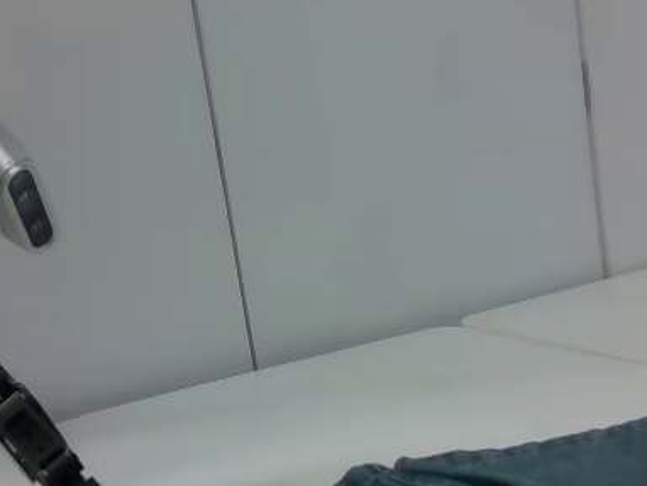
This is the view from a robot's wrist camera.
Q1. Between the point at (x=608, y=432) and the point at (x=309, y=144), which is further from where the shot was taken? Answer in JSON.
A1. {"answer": "point at (x=309, y=144)"}

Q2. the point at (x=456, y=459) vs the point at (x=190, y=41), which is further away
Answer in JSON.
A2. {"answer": "point at (x=190, y=41)"}

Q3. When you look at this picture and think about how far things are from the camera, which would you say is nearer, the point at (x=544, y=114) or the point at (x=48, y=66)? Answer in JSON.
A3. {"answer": "point at (x=48, y=66)"}

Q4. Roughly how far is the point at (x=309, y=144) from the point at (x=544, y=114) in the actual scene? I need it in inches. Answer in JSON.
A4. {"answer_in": 9.8}

